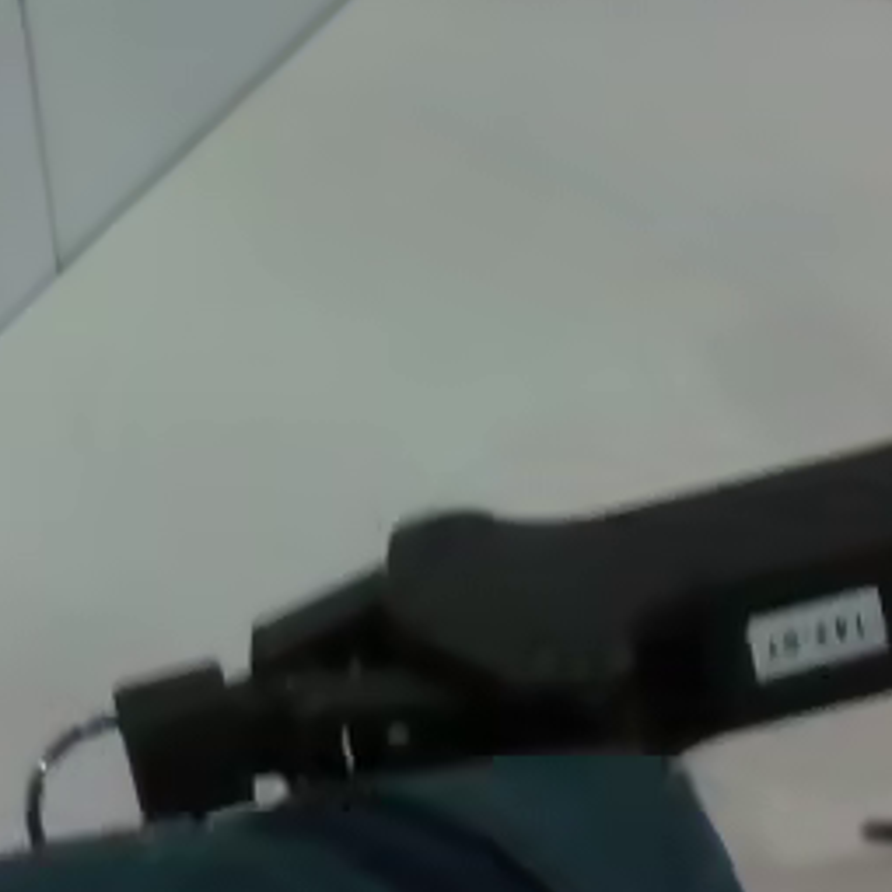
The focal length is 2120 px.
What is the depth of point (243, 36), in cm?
71.4
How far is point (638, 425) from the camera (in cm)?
58.8
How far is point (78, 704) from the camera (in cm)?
52.6
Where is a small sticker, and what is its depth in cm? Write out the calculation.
Pixel: (844, 627)
Edge pixels: (749, 651), (882, 619)
Size in the image = √((882 - 749)² + (651 - 619)²) = 137 px
True size ≈ 2.4 cm
Depth = focal length × true size / size in the image = 2120 × 2.4 / 137 = 37.1 cm
